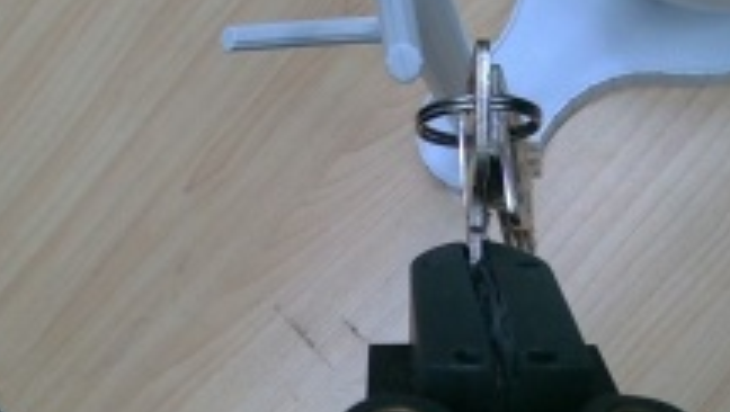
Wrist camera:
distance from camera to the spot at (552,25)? Depth: 34.3 cm.
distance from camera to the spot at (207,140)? Depth: 39.5 cm.
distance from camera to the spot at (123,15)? Depth: 42.3 cm.
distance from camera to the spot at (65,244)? Depth: 40.8 cm.
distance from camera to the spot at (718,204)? Depth: 32.0 cm.
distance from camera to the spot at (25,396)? Depth: 39.9 cm.
